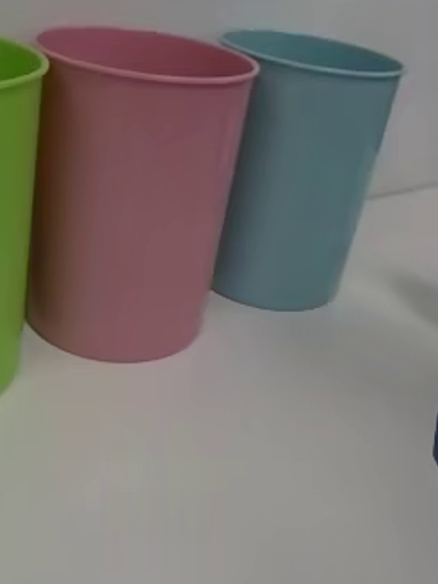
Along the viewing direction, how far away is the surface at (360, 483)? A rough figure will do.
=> 46 cm
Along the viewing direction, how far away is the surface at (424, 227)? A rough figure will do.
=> 90 cm
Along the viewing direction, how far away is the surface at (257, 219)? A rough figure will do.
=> 62 cm
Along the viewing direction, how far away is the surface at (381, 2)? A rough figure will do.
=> 77 cm
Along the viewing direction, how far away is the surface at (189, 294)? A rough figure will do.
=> 54 cm
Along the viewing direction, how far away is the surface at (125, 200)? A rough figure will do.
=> 47 cm
